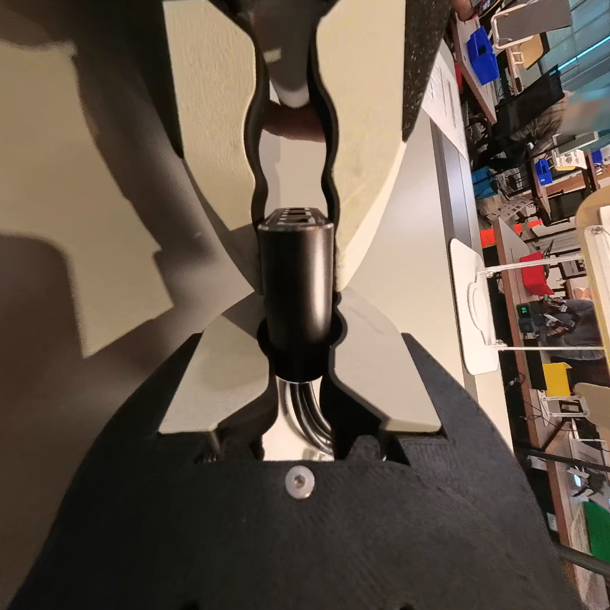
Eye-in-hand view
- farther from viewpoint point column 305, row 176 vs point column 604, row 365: point column 604, row 365
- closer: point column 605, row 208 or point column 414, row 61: point column 414, row 61
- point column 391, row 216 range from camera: 12.6 in
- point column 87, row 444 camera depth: 4.5 in
